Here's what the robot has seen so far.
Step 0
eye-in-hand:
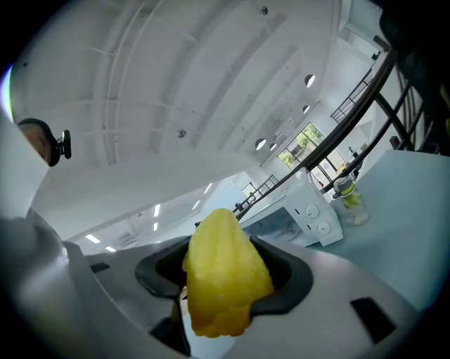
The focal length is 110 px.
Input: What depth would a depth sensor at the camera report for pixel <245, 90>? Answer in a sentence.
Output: Its depth is about 9.6 ft.
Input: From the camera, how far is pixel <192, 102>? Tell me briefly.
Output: Roughly 7.7 ft.
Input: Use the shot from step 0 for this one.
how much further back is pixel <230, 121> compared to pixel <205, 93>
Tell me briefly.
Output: 4.6 ft farther.
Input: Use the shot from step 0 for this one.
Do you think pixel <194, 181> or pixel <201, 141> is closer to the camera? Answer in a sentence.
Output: It looks like pixel <194, 181> is nearer.
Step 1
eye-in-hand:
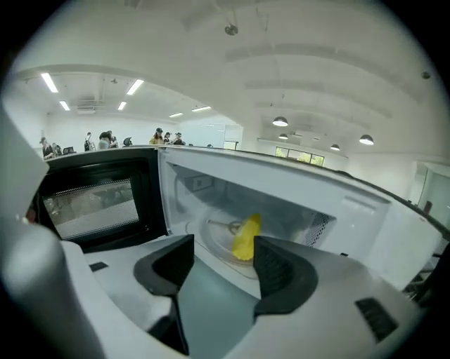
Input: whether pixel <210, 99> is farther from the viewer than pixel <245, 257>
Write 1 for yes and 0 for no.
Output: 1
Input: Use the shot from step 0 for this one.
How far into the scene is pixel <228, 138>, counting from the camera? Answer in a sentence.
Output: It's roughly 14.2 ft from the lens.
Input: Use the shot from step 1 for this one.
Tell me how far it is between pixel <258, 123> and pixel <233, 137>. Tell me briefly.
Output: Roughly 5.7 ft.
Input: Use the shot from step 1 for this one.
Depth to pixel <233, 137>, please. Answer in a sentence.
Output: It's 16.5 ft away.
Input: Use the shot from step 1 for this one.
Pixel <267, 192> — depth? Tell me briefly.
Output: 0.3 ft from the camera.
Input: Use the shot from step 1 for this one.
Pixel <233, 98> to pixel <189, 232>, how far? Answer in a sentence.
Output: My estimate is 13.1 ft.
